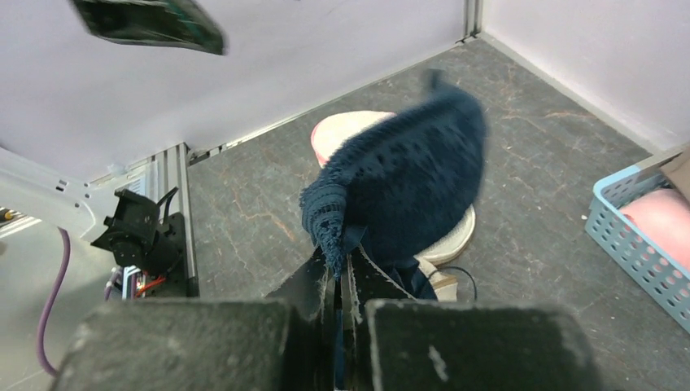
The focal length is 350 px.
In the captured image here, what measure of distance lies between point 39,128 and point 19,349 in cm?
39.6

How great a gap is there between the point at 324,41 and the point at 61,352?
72.2cm

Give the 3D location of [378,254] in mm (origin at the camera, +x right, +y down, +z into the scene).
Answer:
(13, 21, 131)

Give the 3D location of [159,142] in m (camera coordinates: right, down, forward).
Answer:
(-0.410, -0.120, 0.779)

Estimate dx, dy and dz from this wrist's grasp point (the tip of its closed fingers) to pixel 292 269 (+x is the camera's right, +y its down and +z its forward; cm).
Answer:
(-7.6, 9.3, 38.5)

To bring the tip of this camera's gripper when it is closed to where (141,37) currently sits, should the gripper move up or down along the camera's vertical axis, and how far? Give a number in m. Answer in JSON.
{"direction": "up", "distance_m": 0.113}

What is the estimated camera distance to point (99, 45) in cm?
60.9

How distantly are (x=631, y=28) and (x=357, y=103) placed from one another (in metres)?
0.451

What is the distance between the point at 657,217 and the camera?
0.393 m

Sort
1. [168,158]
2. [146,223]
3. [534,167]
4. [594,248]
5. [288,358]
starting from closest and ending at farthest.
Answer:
[288,358] < [594,248] < [146,223] < [534,167] < [168,158]

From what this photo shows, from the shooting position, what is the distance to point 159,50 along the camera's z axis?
0.649 m

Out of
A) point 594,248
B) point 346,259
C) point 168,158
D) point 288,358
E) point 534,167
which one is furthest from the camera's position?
point 168,158

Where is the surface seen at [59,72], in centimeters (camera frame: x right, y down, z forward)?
(-50.2, -22.1, 61.8)

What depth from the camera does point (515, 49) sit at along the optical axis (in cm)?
72.1

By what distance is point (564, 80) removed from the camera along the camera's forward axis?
63.5cm

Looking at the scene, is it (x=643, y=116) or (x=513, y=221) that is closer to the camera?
(x=513, y=221)

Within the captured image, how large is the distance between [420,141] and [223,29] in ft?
2.172

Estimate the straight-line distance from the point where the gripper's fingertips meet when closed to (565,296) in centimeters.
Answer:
39.9

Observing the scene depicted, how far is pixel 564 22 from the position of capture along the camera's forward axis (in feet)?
1.948

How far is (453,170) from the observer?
13.3cm

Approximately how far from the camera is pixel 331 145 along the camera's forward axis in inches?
24.52

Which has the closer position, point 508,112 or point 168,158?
point 508,112

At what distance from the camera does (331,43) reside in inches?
29.61

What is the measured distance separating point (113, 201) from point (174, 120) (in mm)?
327

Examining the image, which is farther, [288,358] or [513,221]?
[513,221]

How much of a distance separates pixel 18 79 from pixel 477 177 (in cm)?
79.5

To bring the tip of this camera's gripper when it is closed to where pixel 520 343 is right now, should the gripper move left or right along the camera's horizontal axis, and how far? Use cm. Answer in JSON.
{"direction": "right", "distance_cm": 1.8}
